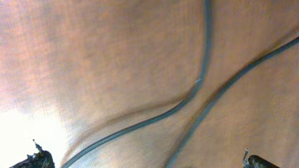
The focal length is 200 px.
i need the depth for the surface at <9, 32>
No need to be exact.
=> 13 cm
Now find how far the surface at <130, 142> is from the surface at <120, 114>. No need to be exact.
=> 3 cm
Compute the depth of the surface at <120, 114> in camera coordinates. No need to be exact.
=> 16 cm
How much distance lies between the surface at <184, 152> and the surface at <9, 32>, point to point? No need to be exact.
=> 16 cm
Please tell me the depth of the surface at <130, 142> as seen from the camera. No need to be exact.
=> 17 cm
